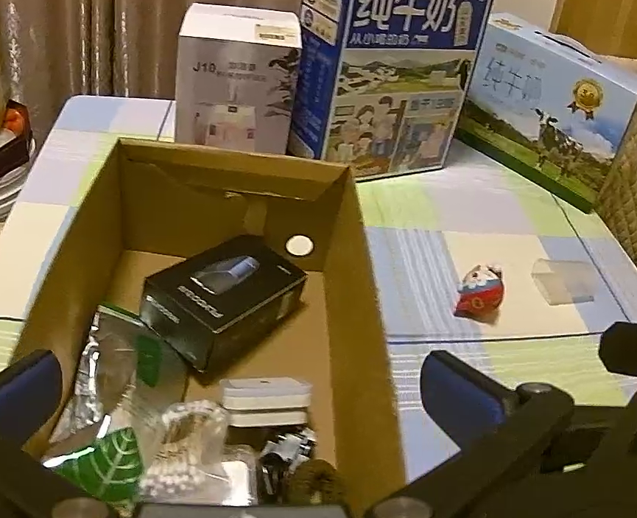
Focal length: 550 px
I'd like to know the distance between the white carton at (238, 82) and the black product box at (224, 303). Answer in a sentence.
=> I'd say 276 millimetres.
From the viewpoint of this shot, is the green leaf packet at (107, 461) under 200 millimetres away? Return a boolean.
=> False
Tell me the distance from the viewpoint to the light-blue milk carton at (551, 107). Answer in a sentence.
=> Its depth is about 736 millimetres.
